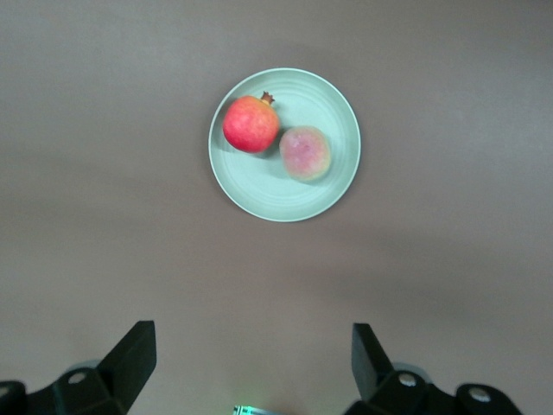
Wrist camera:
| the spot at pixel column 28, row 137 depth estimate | 53.2 cm |
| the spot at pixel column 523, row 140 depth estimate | 50.3 cm |
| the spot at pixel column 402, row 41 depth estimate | 48.1 cm |
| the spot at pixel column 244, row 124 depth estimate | 44.0 cm |
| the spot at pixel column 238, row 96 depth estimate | 48.9 cm |
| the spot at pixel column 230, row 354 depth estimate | 60.8 cm |
